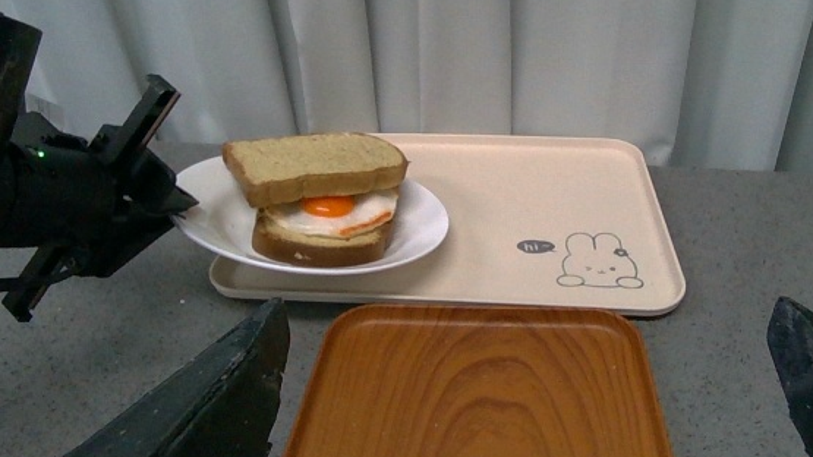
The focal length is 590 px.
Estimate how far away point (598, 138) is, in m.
0.641
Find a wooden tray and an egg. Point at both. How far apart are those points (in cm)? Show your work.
Wooden tray: at (444, 415), depth ≈ 36.2 cm
Egg: at (333, 217), depth ≈ 45.7 cm
Gap in the image plane ≈ 14.8 cm
Depth gap = 45.7 - 36.2 = 9.5 cm
Distance = sqrt(gap in the image plane^2 + depth gap^2) = sqrt(14.8^2 + 9.5^2) = 17.6 cm
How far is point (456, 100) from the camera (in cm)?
62.5
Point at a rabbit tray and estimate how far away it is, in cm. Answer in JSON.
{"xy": [558, 224], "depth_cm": 53.4}
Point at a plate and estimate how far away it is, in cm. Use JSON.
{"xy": [220, 224], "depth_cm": 44.9}
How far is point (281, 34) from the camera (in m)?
0.613
